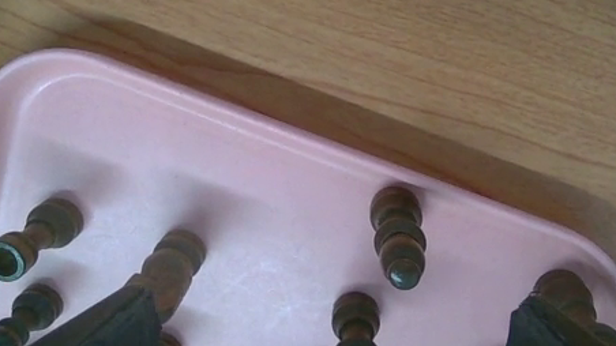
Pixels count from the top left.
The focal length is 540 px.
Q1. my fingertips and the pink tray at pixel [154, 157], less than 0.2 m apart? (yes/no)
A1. Yes

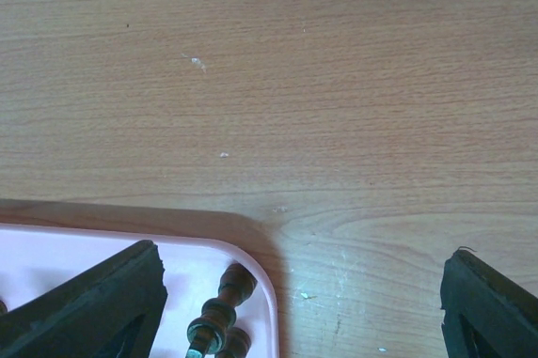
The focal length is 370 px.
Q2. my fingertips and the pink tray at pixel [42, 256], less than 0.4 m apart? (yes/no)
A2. Yes

